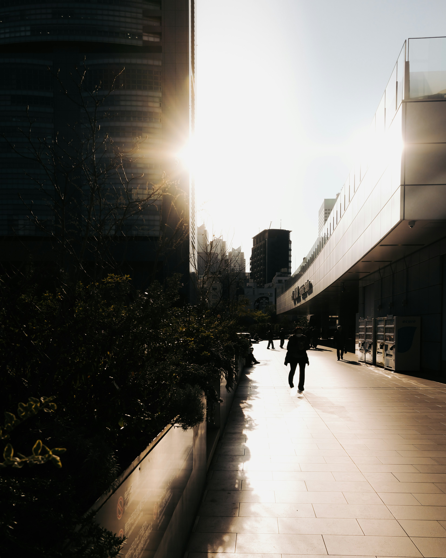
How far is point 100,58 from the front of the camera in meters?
34.3

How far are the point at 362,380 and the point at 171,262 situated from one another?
18.2 metres

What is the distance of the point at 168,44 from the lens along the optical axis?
3375cm

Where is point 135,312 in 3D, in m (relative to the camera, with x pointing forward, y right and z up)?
(3.10, -0.65, -0.25)

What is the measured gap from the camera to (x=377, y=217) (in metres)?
16.0

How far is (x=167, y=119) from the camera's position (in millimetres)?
32312

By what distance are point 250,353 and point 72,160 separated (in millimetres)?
12104

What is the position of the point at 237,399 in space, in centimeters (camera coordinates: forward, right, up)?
(1091, 37, -314)

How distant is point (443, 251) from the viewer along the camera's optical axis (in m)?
15.3

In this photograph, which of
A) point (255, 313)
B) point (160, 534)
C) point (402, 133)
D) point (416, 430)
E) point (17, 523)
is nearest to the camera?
point (17, 523)

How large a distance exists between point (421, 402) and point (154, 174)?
60.8 feet

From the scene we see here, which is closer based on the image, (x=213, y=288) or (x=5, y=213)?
(x=213, y=288)

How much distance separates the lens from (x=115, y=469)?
195 cm

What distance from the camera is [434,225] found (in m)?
13.5

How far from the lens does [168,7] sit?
33.8 meters

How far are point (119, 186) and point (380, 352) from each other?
1460cm

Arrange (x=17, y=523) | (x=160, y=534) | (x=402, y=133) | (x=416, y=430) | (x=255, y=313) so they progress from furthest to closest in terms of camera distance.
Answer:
1. (x=255, y=313)
2. (x=402, y=133)
3. (x=416, y=430)
4. (x=160, y=534)
5. (x=17, y=523)

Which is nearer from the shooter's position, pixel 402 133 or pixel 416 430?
pixel 416 430

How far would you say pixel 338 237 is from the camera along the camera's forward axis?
2744cm

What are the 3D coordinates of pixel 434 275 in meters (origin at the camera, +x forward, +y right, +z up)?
(16.08, 8.10, 0.12)

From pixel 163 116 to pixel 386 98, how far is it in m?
20.9

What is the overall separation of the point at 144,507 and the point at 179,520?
1.27 m

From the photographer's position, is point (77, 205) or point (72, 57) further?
point (72, 57)
